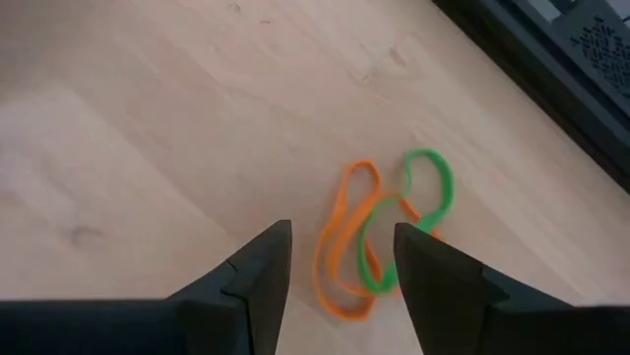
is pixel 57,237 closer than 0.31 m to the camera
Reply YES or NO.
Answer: YES.
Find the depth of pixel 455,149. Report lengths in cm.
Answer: Approx. 15.9 cm.
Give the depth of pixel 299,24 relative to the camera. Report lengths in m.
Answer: Approx. 0.154 m.
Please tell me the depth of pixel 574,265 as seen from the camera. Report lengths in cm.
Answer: Approx. 16.1 cm.
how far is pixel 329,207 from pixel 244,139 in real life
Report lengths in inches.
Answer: Approx. 2.0 in.
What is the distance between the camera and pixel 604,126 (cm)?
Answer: Approx. 15.4 cm.
